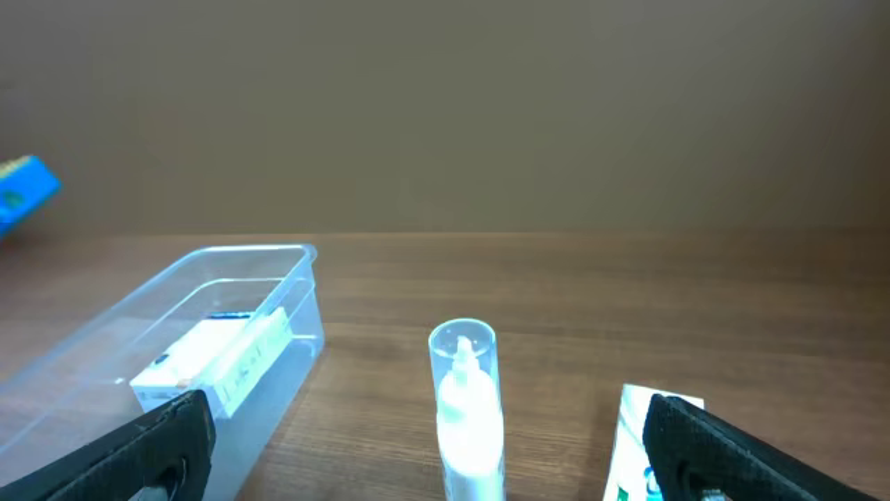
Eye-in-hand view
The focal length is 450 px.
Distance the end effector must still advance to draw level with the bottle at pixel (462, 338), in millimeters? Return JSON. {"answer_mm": 90}
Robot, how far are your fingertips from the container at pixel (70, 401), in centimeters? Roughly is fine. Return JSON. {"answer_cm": 33}
